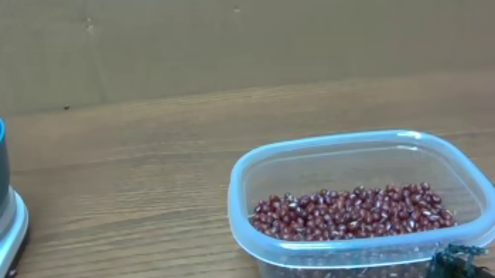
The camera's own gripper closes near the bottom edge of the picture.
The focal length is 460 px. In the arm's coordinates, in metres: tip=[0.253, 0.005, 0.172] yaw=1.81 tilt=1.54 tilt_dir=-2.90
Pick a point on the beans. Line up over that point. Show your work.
Beans: pixel (355, 212)
Going straight down, the gripper lands: below the image
Offset right in the image ≈ 0.086 m
Offset up in the image ≈ 0.181 m
Image right, in the arm's axes = (cos(yaw), sin(yaw)) = (cos(1.81), sin(1.81)) = (-0.237, 0.972)
Image up, in the arm's axes = (-sin(yaw), cos(yaw)) = (-0.972, -0.237)
Move = offset right × image right + offset up × image up = 0.086 × (-0.237, 0.972) + 0.181 × (-0.972, -0.237) = (-0.196, 0.041) m
Target = tip + move = (0.253, 0.005) + (-0.196, 0.041) = (0.057, 0.046) m
Length of the move = √((-0.196)² + 0.041²) = 0.200 m
Lined up to begin with (within 0.02 m)? 0.200 ≥ 0.02, so no
